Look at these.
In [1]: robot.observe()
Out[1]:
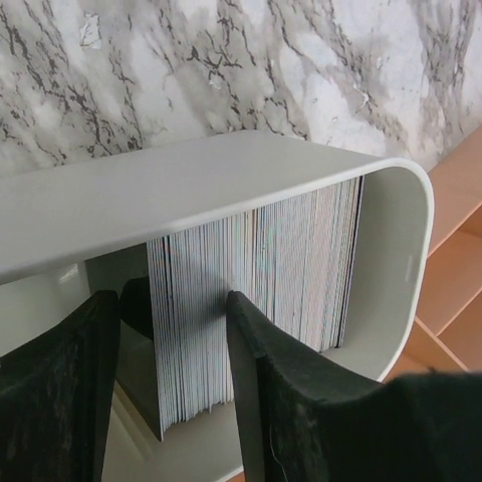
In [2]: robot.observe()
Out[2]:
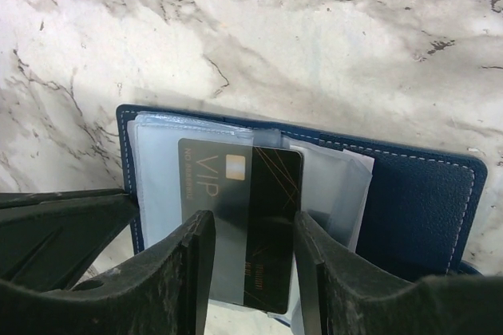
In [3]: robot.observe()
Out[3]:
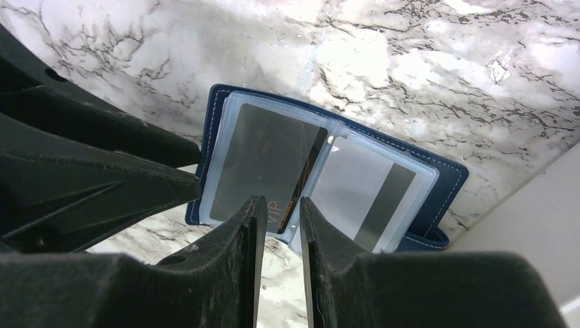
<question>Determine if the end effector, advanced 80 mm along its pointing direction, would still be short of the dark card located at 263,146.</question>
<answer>No.</answer>
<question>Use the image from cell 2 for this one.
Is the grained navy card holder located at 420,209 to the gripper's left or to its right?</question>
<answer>Right.</answer>
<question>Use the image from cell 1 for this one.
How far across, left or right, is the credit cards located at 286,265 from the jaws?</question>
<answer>Right 41 mm.</answer>
